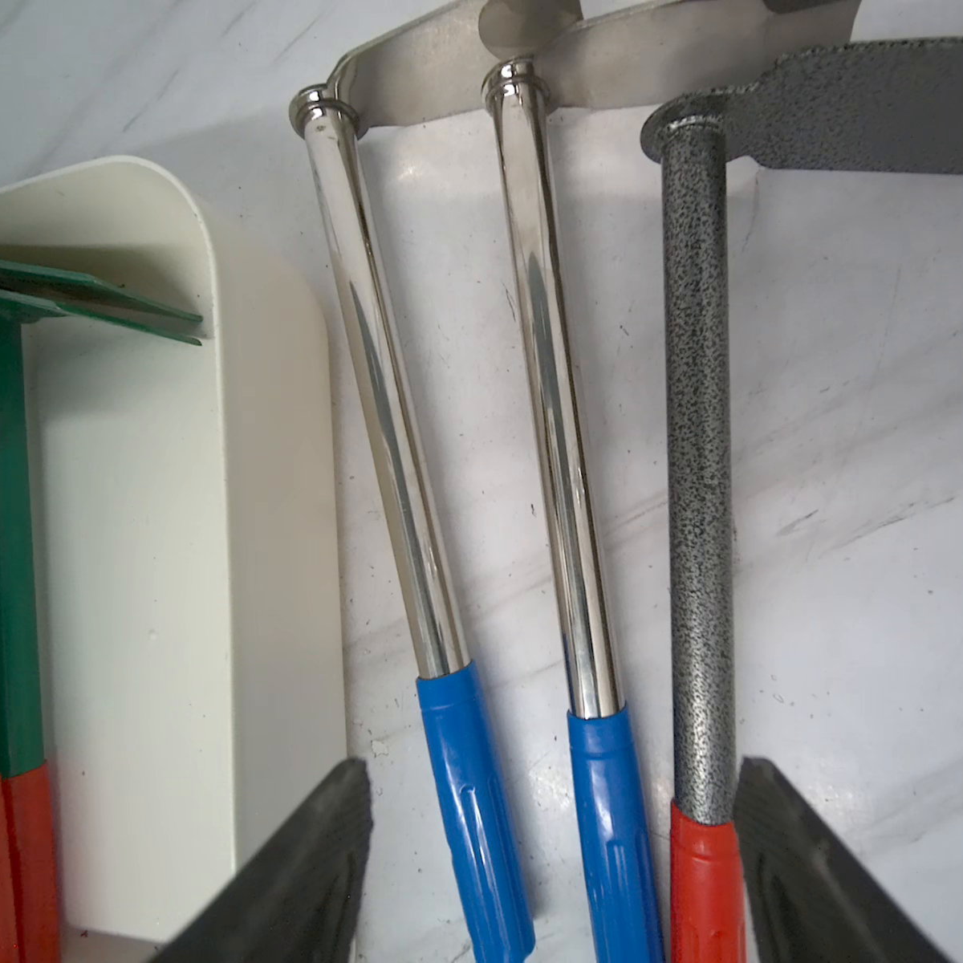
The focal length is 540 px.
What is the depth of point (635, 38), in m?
0.194
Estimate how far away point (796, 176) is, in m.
0.214
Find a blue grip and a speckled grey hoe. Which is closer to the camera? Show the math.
Blue grip: at (466, 770), depth ≈ 21.9 cm
Speckled grey hoe: at (942, 105), depth ≈ 16.2 cm
Depths: 16.2 < 21.9
Answer: speckled grey hoe
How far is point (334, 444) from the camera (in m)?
0.260
